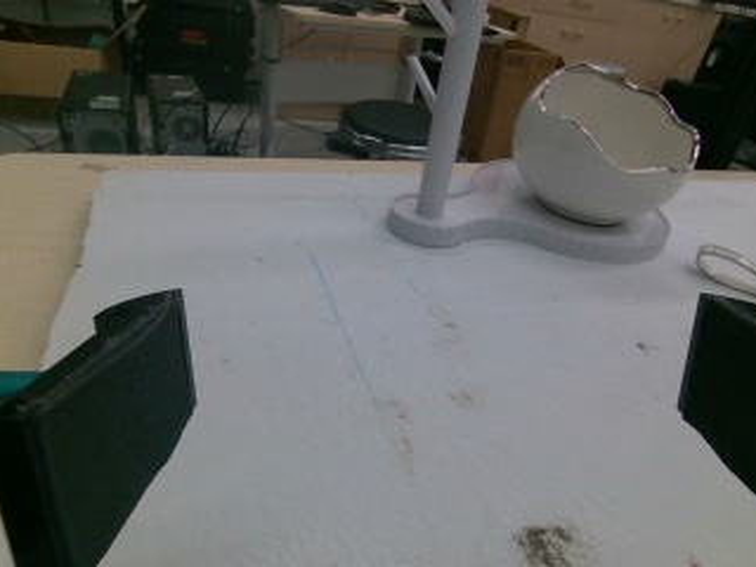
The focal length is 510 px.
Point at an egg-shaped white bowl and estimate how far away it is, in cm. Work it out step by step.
Position in the image: (584, 173)
Endpoints: (539, 86), (657, 205)
Size in the image = √((657 − 539)² + (205 − 86)²) = 168 px
Physical size ≈ 12.4 cm
Distance = focal length × physical size / size in the image = 510 × 12.4 / 168 = 37.6 cm
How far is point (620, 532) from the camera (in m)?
0.197
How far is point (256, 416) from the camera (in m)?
0.217
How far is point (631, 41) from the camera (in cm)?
297.0
